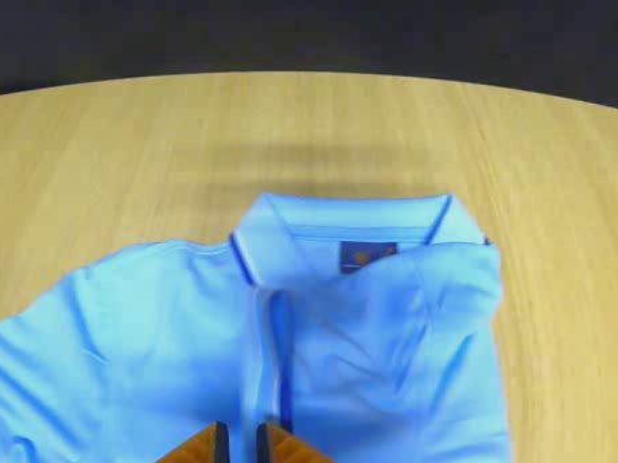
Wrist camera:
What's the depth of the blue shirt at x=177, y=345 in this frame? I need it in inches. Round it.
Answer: about 10 in
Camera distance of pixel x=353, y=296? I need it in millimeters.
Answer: about 259 mm
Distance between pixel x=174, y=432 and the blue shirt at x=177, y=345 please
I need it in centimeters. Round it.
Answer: about 6 cm
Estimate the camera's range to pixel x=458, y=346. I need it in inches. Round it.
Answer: about 10 in
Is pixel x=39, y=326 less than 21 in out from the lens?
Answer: yes
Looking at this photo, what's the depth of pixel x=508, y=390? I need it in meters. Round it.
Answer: about 0.24 m
